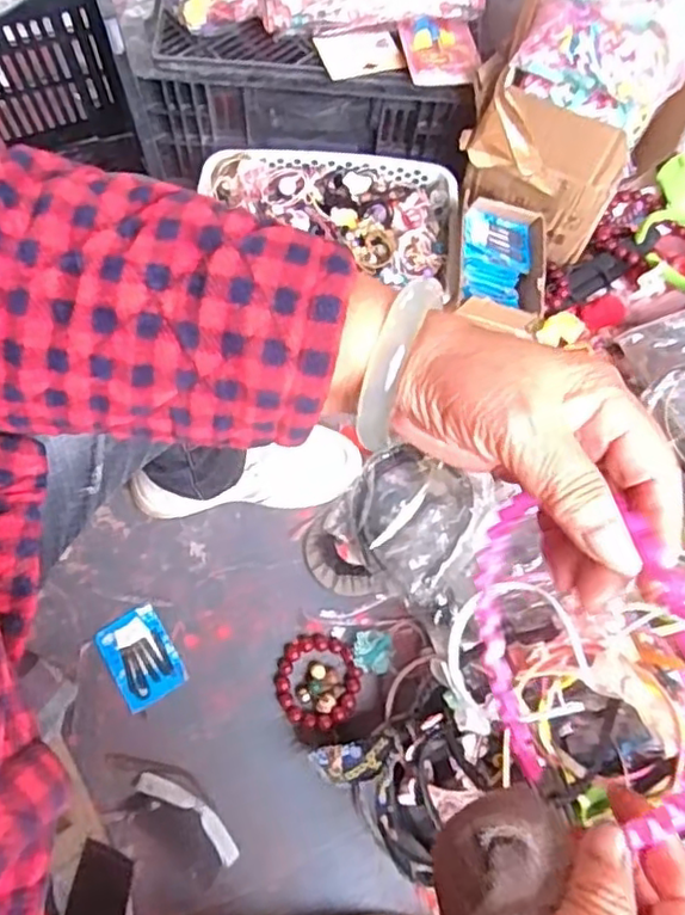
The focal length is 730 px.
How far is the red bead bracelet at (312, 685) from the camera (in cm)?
72.5
